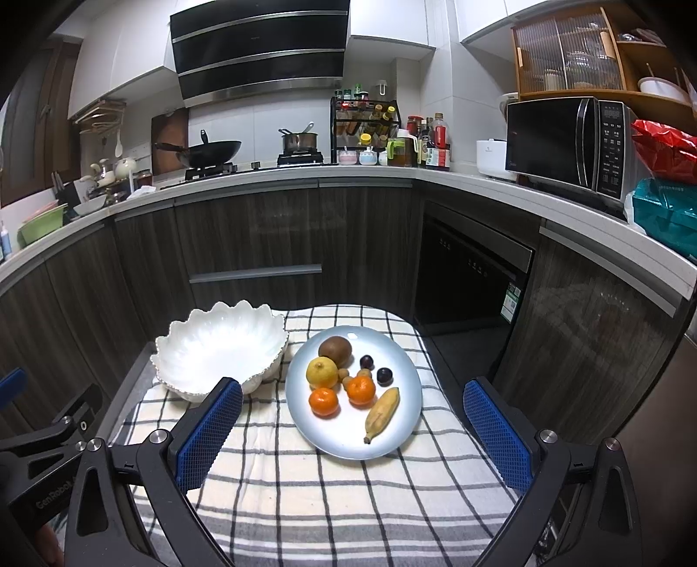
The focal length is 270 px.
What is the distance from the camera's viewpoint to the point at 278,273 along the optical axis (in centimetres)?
107.8

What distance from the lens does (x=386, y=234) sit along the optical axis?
41.87 inches

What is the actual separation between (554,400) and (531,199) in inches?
15.40

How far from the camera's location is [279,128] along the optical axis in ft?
4.108

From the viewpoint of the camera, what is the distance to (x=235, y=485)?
0.923 ft

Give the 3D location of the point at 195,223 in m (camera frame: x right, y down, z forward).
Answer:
(-0.631, -0.306, 0.916)

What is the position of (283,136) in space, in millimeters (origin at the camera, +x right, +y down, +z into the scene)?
(-318, -750, 1044)

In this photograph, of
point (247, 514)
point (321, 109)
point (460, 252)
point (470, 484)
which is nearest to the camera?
point (247, 514)

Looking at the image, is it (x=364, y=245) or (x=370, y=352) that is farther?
(x=364, y=245)

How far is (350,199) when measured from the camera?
97.5 cm

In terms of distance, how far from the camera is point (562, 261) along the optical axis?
0.371 meters

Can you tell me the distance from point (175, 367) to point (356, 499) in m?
0.421

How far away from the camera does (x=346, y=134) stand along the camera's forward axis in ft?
4.199

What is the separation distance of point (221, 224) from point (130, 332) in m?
0.746

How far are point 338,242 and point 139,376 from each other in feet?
3.997

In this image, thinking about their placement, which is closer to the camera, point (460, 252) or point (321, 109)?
point (460, 252)

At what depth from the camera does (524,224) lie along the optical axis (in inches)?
18.25
